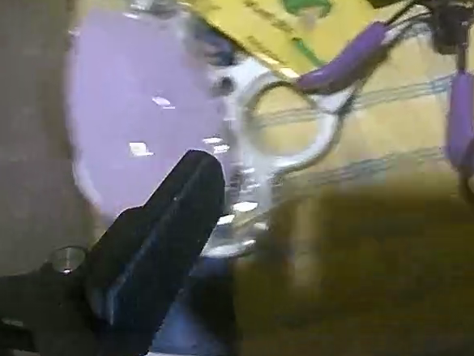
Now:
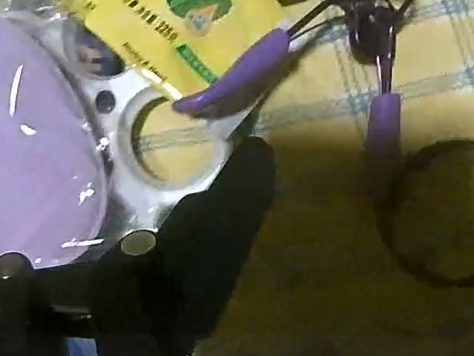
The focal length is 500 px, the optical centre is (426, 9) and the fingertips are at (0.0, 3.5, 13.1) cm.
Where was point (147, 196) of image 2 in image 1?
[264, 163]
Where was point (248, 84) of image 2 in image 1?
[353, 68]
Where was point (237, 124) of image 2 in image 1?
[342, 102]
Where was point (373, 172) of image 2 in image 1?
[453, 140]
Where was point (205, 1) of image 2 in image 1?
[312, 3]
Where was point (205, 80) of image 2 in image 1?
[315, 65]
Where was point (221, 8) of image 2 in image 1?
[325, 9]
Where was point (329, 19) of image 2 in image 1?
[413, 16]
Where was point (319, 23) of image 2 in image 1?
[405, 20]
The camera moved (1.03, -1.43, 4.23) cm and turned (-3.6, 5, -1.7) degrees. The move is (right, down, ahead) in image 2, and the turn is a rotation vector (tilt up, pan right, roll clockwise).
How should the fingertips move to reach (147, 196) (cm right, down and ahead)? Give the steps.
In image 1: (264, 163)
Lens distortion: too large to triangulate
Depth by eye ≈ 13.6 cm
Right of the camera ≈ -9.1 cm
Down from the camera ≈ 6.1 cm
Offset = (right, down, depth) − fingertips = (-9.1, 6.1, 13.6) − (0.0, 3.5, 13.1) = (-9.1, 2.6, 0.5) cm
Would closing now pinch that exact spot? no
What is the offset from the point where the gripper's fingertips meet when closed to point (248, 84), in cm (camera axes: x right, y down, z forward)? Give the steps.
In image 1: (353, 68)
Lens distortion: too large to triangulate
Depth by eye ≈ 15.3 cm
Right of the camera ≈ -5.8 cm
Down from the camera ≈ 2.4 cm
Offset = (right, down, depth) − fingertips = (-5.8, 2.4, 15.3) − (0.0, 3.5, 13.1) = (-5.8, -1.1, 2.2) cm
Would closing now pinch that exact spot? no
